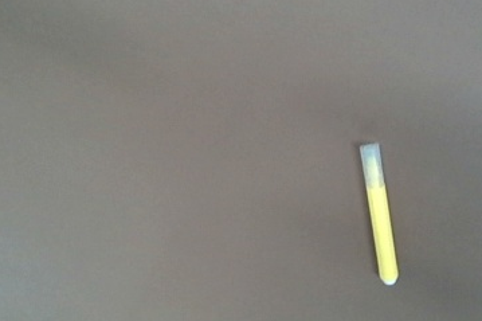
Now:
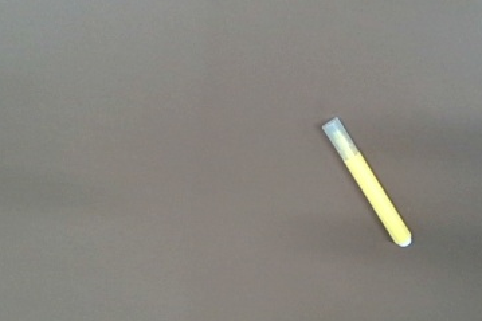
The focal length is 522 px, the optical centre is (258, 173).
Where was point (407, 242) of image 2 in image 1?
[392, 281]
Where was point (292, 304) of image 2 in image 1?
[260, 294]
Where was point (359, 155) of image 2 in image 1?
[383, 187]
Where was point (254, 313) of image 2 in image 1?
[221, 289]
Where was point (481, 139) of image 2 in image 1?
out of view
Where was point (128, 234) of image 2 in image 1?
[128, 174]
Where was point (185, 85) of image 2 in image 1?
[243, 54]
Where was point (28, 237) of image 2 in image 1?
[27, 139]
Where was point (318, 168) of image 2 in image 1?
[339, 184]
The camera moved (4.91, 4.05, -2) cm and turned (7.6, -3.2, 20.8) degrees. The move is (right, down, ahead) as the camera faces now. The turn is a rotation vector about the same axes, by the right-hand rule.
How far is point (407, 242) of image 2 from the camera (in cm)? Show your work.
Match in image 1: (392, 281)
Lens distortion: small
With the camera's turn undone = (392, 281) rotated by (-7.6, 3.2, -20.8) degrees = (472, 293)
Shift in x = 472 - 407 = 65 px
Pixels from centre = 472 - 258 = 214 px
Depth = (focal length * move right - pixels from centre * move ahead) / shift = (522 * 4.91 - 214 * (-2)) / 65 = (2563.02 - (-428)) / 65 = 2991.02 / 65 = 46.0 cm
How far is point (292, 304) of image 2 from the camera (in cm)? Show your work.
Match in image 1: (260, 294)
Lens distortion: small
With the camera's turn undone = (260, 294) rotated by (-7.6, 3.2, -20.8) degrees = (347, 354)
Shift in x = 347 - 292 = 55 px
Pixels from centre = 347 - 258 = 89 px
Depth = (focal length * move right - pixels from centre * move ahead) / shift = (522 * 4.91 - 89 * (-2)) / 55 = (2563.02 - (-178)) / 55 = 2741.02 / 55 = 49.8 cm
